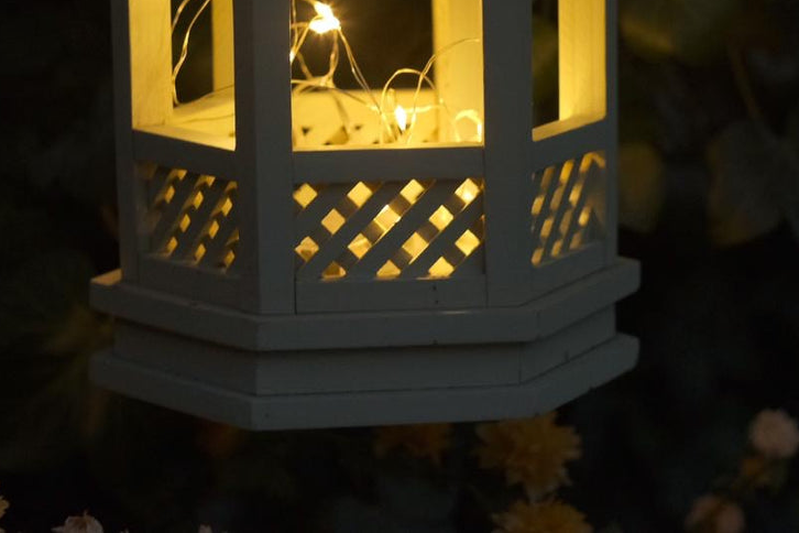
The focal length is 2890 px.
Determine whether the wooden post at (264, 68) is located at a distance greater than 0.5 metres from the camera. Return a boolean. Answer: True
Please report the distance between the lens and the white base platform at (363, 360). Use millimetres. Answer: ~955 millimetres.
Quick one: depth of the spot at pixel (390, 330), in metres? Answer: ~0.947 metres.
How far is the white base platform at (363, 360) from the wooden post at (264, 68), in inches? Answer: ~4.1 inches.
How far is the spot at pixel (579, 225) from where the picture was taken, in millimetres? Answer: ~1013 millimetres.
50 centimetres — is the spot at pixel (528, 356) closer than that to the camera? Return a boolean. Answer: False
